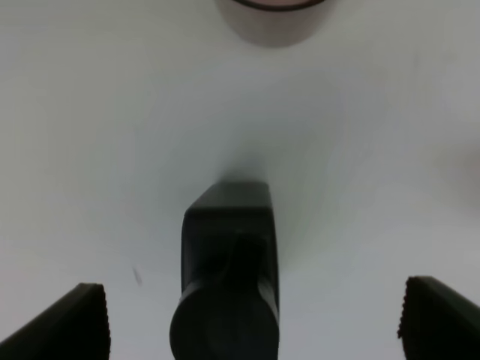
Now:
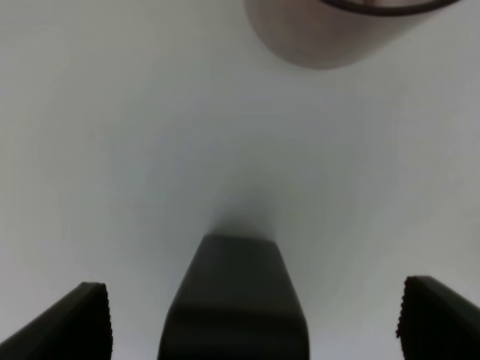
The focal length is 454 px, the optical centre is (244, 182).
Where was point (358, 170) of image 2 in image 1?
[330, 132]
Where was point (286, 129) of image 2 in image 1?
[272, 107]
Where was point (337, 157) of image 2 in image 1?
[313, 124]
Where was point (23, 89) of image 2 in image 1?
[79, 102]
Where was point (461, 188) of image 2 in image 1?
[411, 136]
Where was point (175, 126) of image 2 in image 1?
[190, 115]
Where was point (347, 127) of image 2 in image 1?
[318, 101]
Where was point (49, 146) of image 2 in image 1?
[102, 141]
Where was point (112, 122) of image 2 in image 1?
[144, 118]
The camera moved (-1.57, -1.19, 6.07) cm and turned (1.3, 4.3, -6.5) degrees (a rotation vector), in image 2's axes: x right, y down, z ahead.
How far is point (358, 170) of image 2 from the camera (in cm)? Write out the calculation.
Match in image 1: (330, 132)
Lens distortion: small
Corrected for the turn = (330, 132) rotated by (-1.3, -4.3, 6.5) degrees = (300, 151)
Disparity in x = 300 - 358 = -58 px
Pixels from centre = 300 - 244 = 56 px
Depth = (focal length · move right - pixels from centre · move ahead) / disparity = (454 · (-1.57) - 56 · 6.07) / (-58) = (-712.78 - 339.92) / (-58) = -1052.7 / (-58) = 18.2 cm
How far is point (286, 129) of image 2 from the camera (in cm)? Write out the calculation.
Match in image 1: (272, 107)
Lens distortion: small
Corrected for the turn = (272, 107) rotated by (-1.3, -4.3, 6.5) degrees = (246, 119)
Disparity in x = 246 - 286 = -40 px
Pixels from centre = 246 - 244 = 2 px
Depth = (focal length · move right - pixels from centre · move ahead) / disparity = (454 · (-1.57) - 2 · 6.07) / (-40) = (-712.78 - 12.14) / (-40) = -724.92 / (-40) = 18.1 cm
